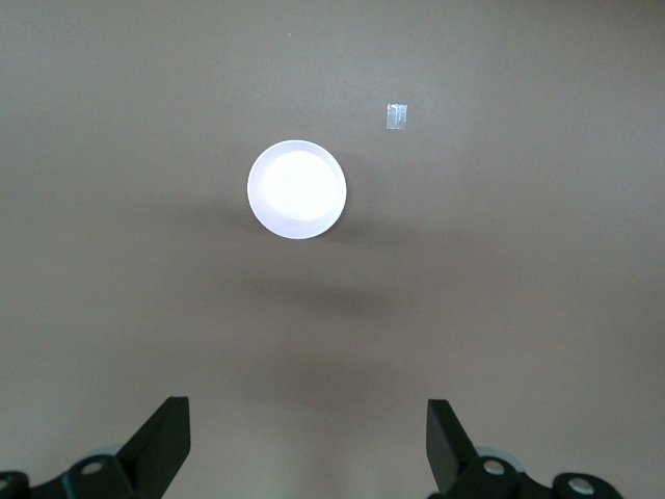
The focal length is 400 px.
If you stretched a string from the spot at pixel (203, 169) straight to the spot at pixel (322, 203), how long would it be? Answer: Around 159 millimetres
So how far away from us is the spot at pixel (322, 203) in this picture? Answer: Around 521 millimetres
how far between the spot at pixel (200, 242) and the spot at pixel (209, 217) Answer: Around 37 millimetres
Say the depth of the spot at pixel (200, 242). Answer: Around 542 millimetres
Distance between the spot at pixel (117, 133) and the spot at pixel (24, 88) please Answer: Around 119 millimetres
What's the depth to the spot at pixel (117, 133)? Answer: Around 504 millimetres
